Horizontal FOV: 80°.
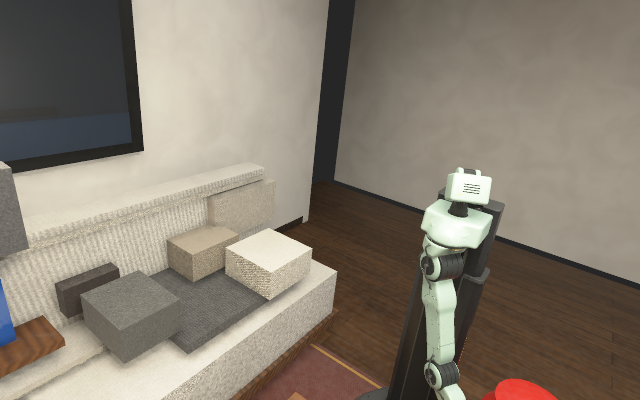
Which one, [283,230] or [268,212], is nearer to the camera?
[268,212]

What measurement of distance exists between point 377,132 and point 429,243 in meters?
3.889

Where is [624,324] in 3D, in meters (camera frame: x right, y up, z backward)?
(2.491, -1.018, -3.138)

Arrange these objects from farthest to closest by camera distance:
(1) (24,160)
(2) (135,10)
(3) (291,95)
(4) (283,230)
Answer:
(4) (283,230) > (3) (291,95) > (2) (135,10) > (1) (24,160)

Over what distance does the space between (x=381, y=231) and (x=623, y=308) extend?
7.367ft

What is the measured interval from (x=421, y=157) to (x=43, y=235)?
4001mm

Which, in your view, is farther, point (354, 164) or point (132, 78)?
point (354, 164)

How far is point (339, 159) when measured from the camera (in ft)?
18.028

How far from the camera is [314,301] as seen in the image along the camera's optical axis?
2438 mm

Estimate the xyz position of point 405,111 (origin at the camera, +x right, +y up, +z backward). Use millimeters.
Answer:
(1052, 1089, -4721)

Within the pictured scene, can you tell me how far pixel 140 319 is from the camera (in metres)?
1.625

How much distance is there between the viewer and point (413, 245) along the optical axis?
4.027 m

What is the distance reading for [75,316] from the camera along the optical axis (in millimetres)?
1917

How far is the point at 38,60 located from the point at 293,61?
76.80 inches

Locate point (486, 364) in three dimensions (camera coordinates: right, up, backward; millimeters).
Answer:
(1121, -1108, -2584)

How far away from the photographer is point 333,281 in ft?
8.449

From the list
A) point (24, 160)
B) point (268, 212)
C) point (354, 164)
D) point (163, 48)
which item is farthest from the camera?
point (354, 164)

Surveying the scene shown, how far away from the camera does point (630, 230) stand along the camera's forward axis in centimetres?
369.4

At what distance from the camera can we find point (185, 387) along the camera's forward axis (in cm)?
168.2

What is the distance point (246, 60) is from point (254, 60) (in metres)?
0.084

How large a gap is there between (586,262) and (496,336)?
6.178 feet

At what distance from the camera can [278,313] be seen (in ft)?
6.996

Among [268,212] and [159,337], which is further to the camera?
[268,212]
